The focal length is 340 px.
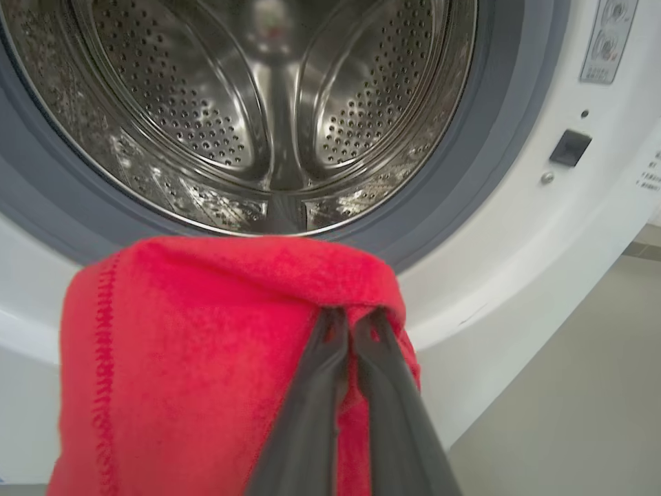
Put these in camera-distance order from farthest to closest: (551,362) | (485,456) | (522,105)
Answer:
(551,362)
(485,456)
(522,105)

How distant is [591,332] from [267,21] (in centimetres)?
110.9

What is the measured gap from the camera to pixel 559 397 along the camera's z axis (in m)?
0.669

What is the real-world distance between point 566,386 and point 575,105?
76.0 cm

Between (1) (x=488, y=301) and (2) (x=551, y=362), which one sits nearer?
(1) (x=488, y=301)

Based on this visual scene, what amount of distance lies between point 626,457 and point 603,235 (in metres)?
0.695

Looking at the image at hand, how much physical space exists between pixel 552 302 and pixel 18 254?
0.397 meters

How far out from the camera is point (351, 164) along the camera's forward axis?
55.7cm

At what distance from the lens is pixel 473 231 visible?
0.247 m

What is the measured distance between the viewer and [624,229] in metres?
0.221

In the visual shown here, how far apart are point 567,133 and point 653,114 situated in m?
0.047

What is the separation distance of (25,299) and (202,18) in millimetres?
400

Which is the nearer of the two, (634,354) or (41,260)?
(41,260)

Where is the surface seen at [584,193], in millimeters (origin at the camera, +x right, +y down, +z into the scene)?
(180, -39, 220)

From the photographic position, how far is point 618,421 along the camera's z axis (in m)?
0.653

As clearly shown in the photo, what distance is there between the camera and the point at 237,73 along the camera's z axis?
50.0 cm

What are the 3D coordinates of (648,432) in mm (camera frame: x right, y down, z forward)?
(727, 424, 649)

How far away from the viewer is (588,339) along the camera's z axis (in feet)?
2.841

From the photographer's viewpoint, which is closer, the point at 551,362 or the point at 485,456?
the point at 485,456

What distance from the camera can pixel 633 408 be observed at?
69.8 centimetres

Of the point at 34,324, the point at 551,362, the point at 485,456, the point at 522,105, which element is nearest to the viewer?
the point at 522,105

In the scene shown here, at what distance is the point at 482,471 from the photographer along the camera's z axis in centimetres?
50.0

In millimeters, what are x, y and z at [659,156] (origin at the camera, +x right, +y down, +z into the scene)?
(209, -59, 189)
